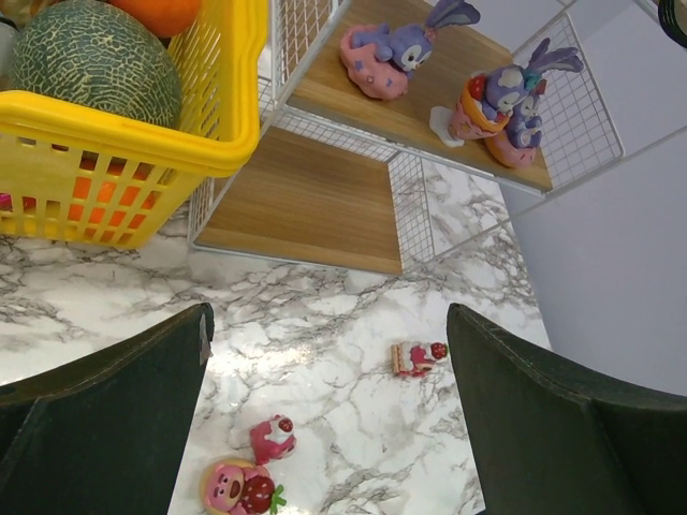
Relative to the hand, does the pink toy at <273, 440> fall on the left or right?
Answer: From what I can see, left.
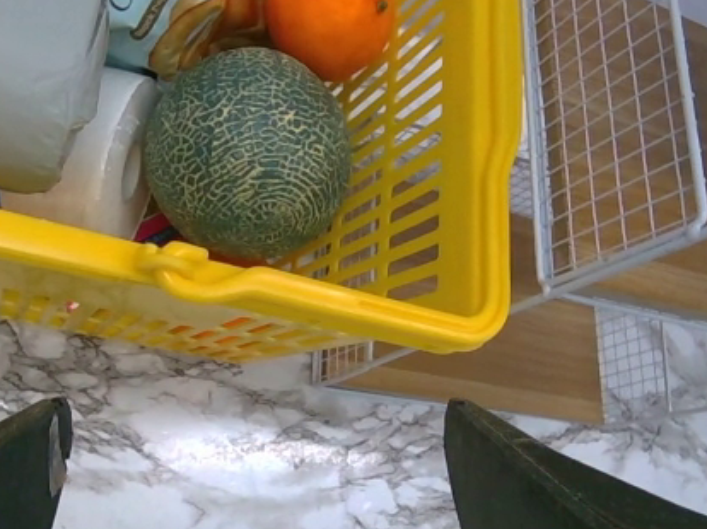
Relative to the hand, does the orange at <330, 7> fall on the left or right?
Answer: From what I can see, right.
